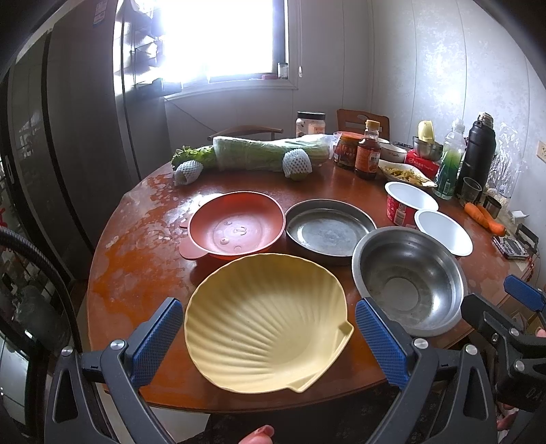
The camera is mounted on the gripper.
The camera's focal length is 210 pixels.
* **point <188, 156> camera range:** 456 mm
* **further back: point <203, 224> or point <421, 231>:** Point <203, 224>
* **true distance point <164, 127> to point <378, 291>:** 1431 mm
